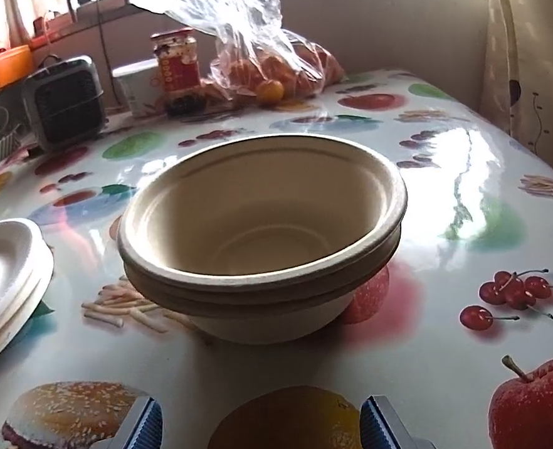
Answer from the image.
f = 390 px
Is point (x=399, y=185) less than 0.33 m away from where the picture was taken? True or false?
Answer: true
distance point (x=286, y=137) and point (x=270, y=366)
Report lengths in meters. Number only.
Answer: 0.131
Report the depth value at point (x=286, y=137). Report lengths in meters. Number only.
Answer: 0.226
